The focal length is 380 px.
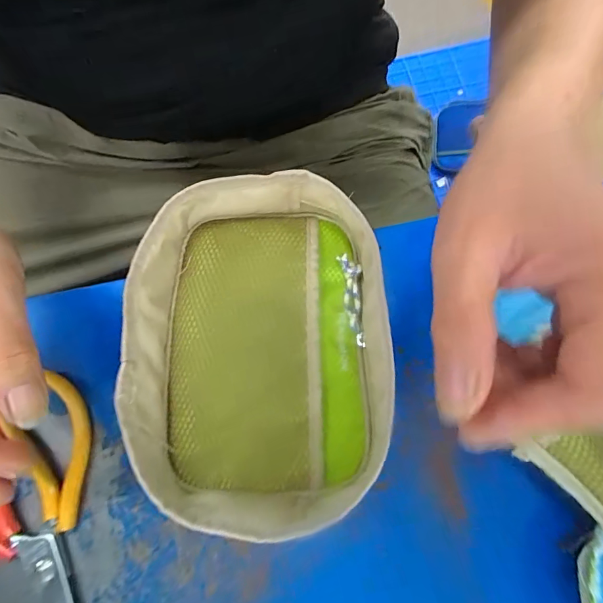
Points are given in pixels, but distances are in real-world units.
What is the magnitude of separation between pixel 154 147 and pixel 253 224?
136 mm

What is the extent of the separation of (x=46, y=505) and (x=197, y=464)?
0.323 feet

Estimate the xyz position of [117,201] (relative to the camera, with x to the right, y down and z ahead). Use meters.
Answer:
(-0.174, -0.094, 0.362)

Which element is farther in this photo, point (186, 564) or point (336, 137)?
point (336, 137)

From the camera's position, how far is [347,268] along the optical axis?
261 mm

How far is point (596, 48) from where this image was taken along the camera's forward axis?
18.0 cm

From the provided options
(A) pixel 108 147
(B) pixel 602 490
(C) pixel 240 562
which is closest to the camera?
(B) pixel 602 490

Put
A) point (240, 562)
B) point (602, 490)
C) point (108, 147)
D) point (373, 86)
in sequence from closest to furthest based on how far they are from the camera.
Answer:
point (602, 490)
point (240, 562)
point (108, 147)
point (373, 86)

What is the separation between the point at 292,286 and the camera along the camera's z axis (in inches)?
10.28

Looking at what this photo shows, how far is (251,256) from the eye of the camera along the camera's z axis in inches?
10.66

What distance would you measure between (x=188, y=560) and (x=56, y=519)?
3.44 inches

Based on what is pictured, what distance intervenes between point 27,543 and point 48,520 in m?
0.016

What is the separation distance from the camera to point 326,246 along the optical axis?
0.277 m

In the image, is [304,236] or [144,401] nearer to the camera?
[144,401]

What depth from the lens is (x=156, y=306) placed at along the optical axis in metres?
0.252

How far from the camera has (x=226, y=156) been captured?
13.48 inches

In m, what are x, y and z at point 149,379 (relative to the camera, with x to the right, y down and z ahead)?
(-0.094, 0.049, 0.237)

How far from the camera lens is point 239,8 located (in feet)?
1.002

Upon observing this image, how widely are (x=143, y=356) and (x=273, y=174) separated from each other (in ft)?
0.466

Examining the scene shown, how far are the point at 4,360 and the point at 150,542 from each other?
0.497 ft

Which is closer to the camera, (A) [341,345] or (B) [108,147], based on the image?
(A) [341,345]

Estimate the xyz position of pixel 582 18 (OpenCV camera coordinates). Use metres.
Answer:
(0.137, -0.138, 0.186)

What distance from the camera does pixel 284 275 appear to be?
0.866 ft
